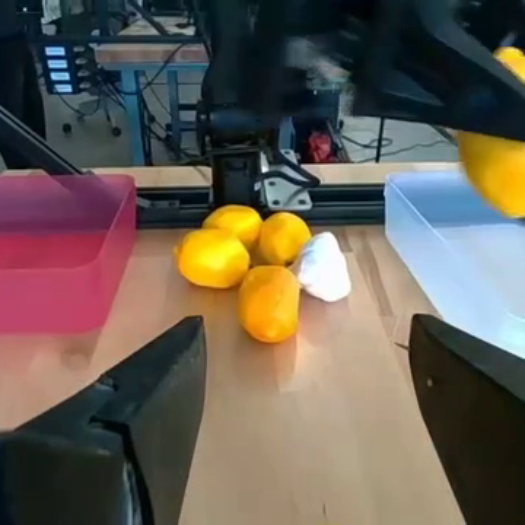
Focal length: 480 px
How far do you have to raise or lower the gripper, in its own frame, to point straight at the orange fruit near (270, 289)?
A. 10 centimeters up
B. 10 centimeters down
B
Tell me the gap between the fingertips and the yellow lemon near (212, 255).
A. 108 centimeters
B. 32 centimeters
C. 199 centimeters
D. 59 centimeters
B
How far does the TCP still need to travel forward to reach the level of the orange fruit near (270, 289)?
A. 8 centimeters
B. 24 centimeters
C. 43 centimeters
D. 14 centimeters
B
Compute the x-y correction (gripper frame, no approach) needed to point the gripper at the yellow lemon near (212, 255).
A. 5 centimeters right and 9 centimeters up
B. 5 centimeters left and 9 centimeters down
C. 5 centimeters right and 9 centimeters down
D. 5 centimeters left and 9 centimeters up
B
